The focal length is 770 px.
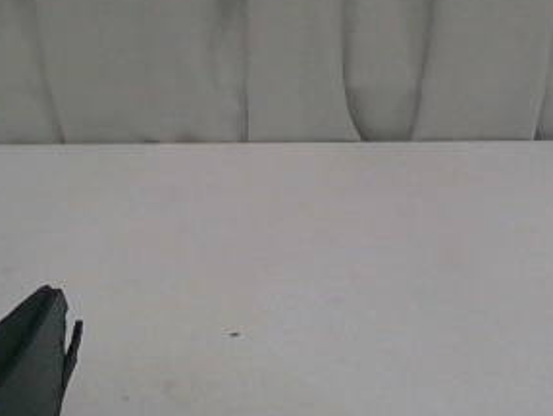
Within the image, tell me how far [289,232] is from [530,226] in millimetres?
164

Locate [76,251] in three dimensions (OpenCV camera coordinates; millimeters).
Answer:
(-132, 28, 513)

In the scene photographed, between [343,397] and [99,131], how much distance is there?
29.7 cm

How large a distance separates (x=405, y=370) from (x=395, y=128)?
0.755 feet

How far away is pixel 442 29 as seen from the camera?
51.7 centimetres

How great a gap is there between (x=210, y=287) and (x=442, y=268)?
0.15m

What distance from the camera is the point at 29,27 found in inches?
21.01

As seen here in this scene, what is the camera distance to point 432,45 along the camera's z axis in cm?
52.7

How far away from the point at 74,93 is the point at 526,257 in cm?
33.9

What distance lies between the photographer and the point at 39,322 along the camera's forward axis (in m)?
0.09

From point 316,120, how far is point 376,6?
10.6 centimetres

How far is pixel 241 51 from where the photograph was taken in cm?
54.3

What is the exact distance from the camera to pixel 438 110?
0.58 m

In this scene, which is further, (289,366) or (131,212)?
(131,212)

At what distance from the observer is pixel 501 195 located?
0.55 meters

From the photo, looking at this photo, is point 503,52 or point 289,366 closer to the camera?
point 289,366

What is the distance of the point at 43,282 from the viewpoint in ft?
1.61

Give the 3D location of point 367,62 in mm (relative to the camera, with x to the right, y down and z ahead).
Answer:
(66, -106, 548)

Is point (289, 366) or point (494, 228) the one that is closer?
point (289, 366)

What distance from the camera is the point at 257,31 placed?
0.52m

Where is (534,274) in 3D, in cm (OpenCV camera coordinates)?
(16.2, 4.1, 48.7)
